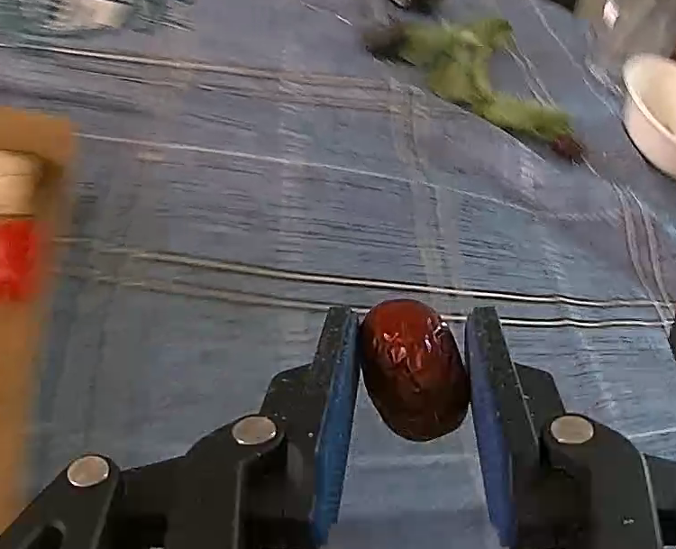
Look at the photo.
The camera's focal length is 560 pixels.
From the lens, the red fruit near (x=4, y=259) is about 180 millimeters away.
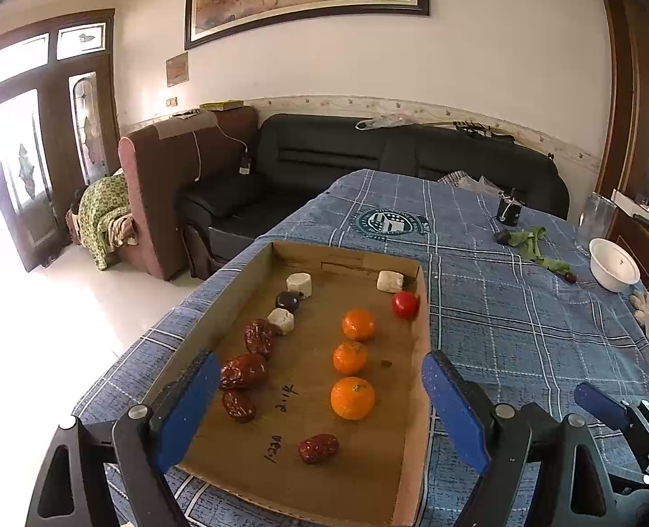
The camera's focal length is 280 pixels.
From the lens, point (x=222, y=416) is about 196 millimeters away.
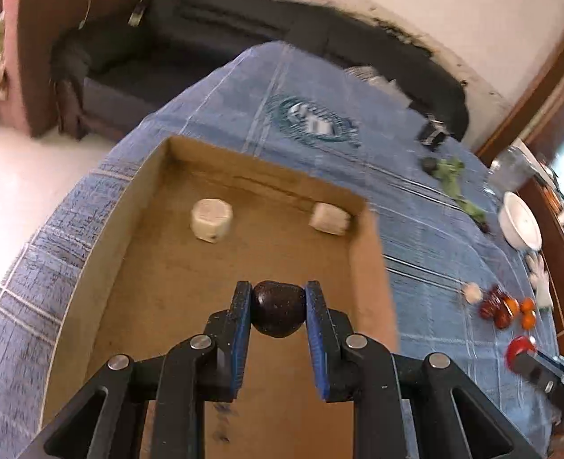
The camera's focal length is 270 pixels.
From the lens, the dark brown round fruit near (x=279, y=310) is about 111 millimeters away.
